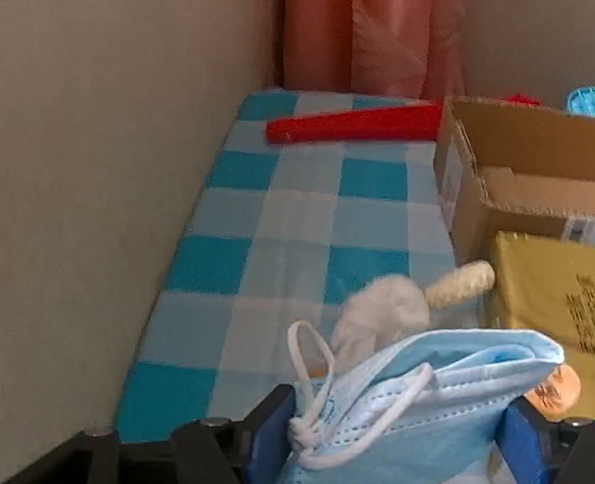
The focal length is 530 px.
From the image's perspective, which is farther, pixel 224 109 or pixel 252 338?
pixel 224 109

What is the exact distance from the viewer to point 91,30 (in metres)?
0.223

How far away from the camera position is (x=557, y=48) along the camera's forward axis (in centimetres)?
108.0

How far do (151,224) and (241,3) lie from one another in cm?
26.4

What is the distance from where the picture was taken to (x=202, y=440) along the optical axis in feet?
0.311

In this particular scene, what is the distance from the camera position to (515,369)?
0.404 feet

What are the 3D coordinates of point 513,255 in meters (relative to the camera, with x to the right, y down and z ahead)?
(0.119, 0.007, 0.275)

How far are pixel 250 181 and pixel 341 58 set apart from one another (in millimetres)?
301

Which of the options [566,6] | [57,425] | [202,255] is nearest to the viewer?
[57,425]

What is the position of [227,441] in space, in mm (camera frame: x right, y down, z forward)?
(-15, 40, 101)

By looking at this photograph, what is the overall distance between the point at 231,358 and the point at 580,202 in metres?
0.311

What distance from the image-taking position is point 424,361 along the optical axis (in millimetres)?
130

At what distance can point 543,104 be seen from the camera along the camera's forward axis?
3.887 ft

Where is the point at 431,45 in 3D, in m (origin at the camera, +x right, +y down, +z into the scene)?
(0.169, -0.265, 0.657)

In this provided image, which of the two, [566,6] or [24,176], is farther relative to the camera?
[566,6]

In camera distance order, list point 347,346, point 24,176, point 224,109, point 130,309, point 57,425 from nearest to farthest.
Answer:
point 24,176 → point 57,425 → point 347,346 → point 130,309 → point 224,109

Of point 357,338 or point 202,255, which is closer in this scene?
point 357,338

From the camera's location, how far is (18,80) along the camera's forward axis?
0.175 meters

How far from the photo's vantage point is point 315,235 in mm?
383

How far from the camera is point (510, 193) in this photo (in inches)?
15.92

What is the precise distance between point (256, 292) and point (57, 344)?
14.9 centimetres

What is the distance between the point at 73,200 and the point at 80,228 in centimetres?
1.5

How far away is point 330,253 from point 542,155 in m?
0.204
